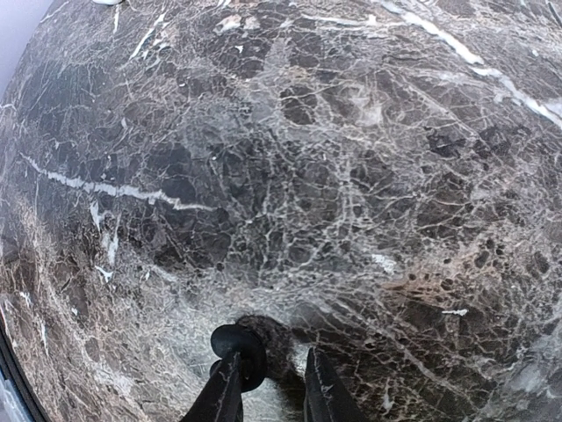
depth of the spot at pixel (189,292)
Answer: Roughly 4.8 in from the viewpoint.
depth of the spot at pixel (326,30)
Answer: Roughly 4.4 in from the viewpoint.
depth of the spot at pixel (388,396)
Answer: Roughly 3.3 in from the viewpoint.
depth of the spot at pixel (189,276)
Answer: Roughly 4.8 in from the viewpoint.
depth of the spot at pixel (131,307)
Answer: Roughly 5.3 in from the viewpoint.
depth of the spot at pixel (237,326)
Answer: Roughly 4.2 in from the viewpoint.
